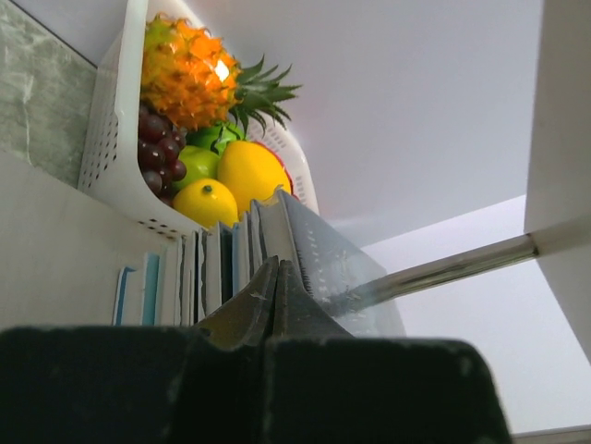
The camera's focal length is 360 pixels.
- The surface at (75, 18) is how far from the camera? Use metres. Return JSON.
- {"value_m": 0.347}
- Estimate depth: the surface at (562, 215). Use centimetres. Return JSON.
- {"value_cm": 23.5}
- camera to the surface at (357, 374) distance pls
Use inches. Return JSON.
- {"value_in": 1.2}
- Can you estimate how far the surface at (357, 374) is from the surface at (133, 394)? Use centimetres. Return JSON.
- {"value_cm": 1.9}
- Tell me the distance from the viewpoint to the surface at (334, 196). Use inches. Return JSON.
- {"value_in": 27.4}
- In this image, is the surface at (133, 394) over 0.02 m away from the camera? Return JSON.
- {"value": true}
